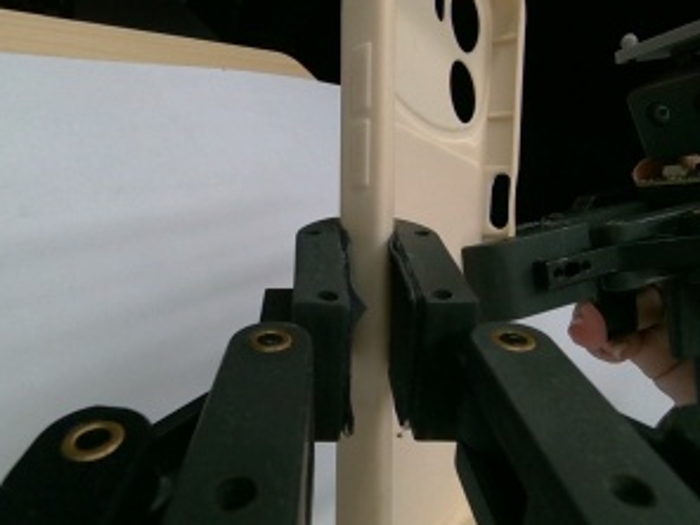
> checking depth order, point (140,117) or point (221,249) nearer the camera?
Point (221,249), by the look of it.
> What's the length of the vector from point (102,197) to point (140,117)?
My estimate is 97 mm.
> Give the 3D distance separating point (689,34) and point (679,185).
That's roughly 53 mm.
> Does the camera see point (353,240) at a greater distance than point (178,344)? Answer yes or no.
No
